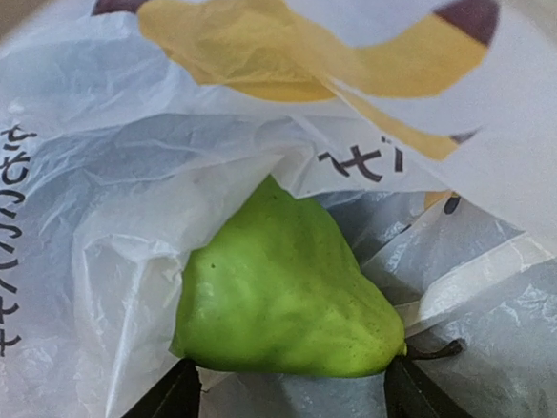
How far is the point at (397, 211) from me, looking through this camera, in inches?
4.6 in
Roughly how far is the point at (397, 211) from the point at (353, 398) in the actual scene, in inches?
2.8 in
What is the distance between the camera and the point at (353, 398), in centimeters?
10.3 cm
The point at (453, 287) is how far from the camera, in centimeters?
9.2 cm
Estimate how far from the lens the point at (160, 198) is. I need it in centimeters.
7.6 cm
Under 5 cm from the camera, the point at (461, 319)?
nope
